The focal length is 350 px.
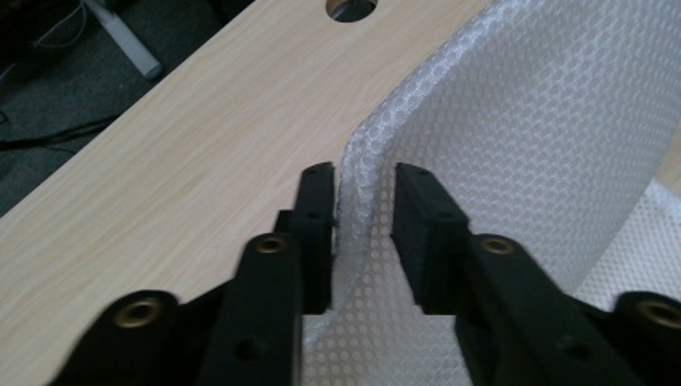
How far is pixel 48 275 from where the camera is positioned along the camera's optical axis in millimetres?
275

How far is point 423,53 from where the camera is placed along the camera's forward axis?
0.292 metres

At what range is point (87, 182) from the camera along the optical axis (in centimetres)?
30.1

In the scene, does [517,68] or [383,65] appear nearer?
[517,68]

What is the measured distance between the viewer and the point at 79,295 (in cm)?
26.5

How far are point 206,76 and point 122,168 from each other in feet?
0.360

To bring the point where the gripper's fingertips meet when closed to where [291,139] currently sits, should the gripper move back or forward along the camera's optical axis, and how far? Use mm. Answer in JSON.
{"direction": "forward", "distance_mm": 169}

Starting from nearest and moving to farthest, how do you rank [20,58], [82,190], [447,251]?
[447,251]
[82,190]
[20,58]

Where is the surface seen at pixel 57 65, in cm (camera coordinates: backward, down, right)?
(-151.4, -56.1, -124.2)

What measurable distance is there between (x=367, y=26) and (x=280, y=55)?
82mm

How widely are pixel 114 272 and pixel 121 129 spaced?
131mm

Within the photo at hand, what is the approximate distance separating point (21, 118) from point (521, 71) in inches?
75.80

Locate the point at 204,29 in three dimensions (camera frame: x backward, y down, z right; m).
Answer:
(-1.420, -0.670, -0.557)

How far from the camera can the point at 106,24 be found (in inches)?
58.51

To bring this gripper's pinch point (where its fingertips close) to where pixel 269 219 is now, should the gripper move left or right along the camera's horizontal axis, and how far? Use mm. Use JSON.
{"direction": "left", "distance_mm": 63}

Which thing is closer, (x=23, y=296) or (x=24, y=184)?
(x=23, y=296)

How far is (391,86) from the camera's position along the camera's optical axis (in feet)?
0.937

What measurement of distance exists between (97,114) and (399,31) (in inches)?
58.83

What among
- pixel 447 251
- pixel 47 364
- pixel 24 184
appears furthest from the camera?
pixel 24 184

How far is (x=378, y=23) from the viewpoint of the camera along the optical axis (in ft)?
1.022

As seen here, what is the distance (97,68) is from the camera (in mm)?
1469

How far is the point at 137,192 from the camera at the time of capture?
289 millimetres

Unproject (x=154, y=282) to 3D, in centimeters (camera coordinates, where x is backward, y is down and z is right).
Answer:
(-25.9, 6.6, -13.9)

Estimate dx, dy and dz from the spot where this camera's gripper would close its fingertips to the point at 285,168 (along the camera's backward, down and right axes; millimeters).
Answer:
(-161, -27, -53)

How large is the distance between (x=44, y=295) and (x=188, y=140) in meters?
0.163

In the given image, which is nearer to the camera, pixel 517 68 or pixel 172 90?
pixel 517 68

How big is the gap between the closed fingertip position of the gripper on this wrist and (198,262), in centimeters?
19.0
